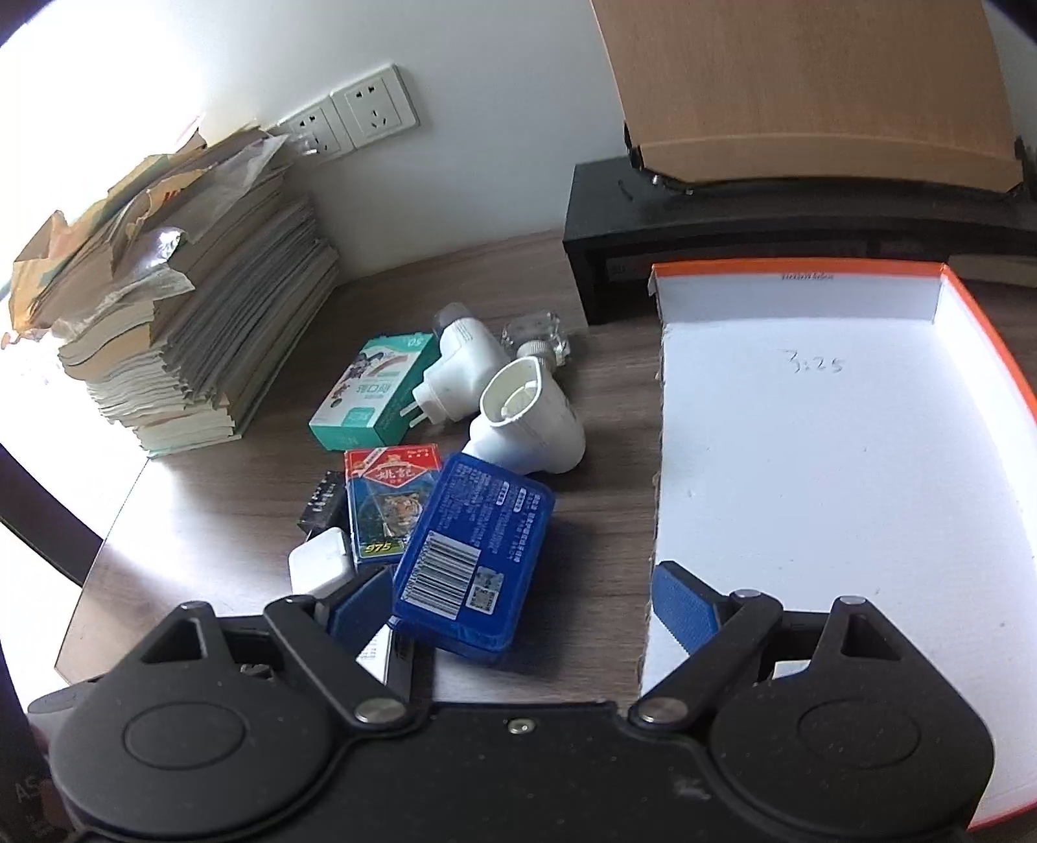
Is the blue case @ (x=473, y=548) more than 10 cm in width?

no

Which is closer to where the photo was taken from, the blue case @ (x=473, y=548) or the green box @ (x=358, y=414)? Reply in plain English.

The blue case is closer to the camera.

